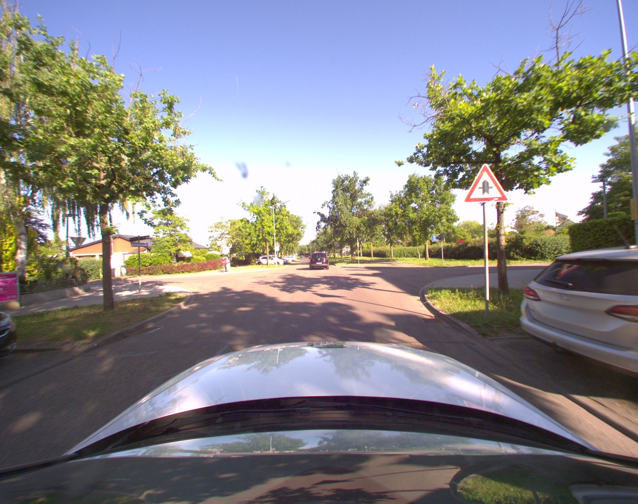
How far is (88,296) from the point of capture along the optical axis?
10.5 metres

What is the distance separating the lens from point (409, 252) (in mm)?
48709

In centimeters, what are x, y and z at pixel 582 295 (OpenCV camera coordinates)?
(279, 48, 258)

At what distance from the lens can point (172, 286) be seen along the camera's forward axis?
47.4 feet

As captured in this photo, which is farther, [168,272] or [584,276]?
[168,272]

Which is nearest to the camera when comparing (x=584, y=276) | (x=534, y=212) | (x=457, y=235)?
(x=584, y=276)

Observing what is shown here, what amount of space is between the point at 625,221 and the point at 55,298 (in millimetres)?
20539

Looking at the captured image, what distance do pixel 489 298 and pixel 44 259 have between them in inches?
900

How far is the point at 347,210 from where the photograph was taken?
31.6 m

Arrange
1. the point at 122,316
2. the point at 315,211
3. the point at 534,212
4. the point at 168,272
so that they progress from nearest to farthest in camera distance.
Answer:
the point at 122,316, the point at 534,212, the point at 168,272, the point at 315,211

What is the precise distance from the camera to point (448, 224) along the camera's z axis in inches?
986

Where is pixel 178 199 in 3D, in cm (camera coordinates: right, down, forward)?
(-596, -206, 978)

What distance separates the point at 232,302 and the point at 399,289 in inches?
238

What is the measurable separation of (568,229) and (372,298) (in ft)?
31.4

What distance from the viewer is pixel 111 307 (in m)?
7.22

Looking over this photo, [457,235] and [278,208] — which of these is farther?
[278,208]

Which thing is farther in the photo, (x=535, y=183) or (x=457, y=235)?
(x=457, y=235)

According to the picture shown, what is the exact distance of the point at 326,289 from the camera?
9.50 metres

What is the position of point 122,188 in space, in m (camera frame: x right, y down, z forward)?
(-6.20, -1.89, 7.37)

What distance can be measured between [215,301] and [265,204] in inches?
1045

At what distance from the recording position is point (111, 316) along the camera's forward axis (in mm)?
6487

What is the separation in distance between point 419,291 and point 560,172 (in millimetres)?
5025

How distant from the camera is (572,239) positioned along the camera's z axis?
9.98m
